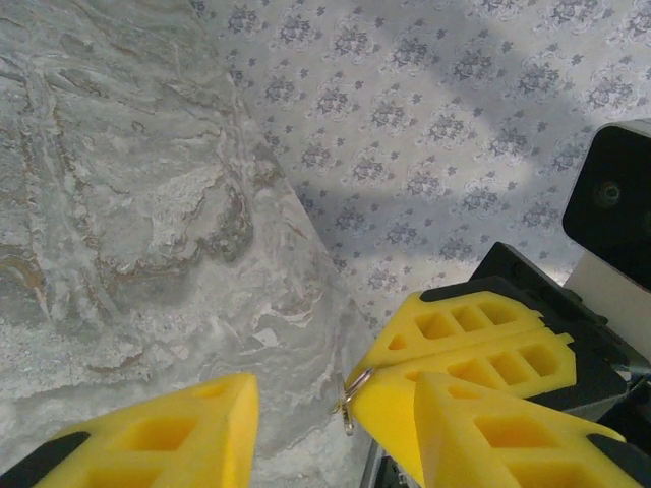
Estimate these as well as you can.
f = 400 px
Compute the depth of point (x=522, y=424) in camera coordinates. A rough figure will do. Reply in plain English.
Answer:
I'd say 70 mm.
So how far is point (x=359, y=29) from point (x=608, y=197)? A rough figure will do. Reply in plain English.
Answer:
Looks like 522 mm.
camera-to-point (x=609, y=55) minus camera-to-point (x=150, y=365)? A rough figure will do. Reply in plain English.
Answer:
by 214 mm
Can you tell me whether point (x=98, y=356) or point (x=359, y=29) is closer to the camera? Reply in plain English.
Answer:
Point (x=98, y=356) is closest.
